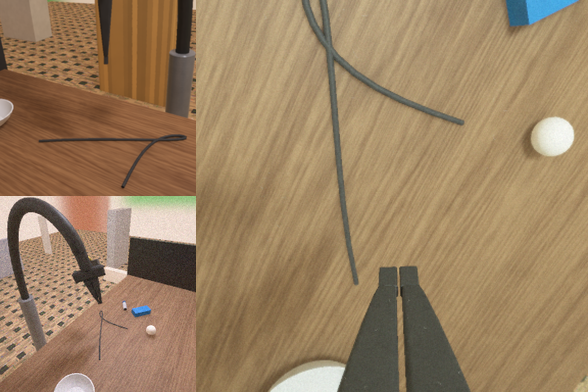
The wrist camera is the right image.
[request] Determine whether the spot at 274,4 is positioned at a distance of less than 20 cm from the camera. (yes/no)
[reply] No.
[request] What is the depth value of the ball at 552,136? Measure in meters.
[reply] The ball at 552,136 sits about 0.33 m away.
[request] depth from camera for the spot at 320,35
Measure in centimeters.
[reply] Close to 25 cm.
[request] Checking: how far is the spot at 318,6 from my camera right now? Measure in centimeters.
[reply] It's 25 cm away.
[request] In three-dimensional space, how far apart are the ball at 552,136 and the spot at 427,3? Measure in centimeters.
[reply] 18 cm or so.
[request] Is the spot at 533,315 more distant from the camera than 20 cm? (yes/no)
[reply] Yes.
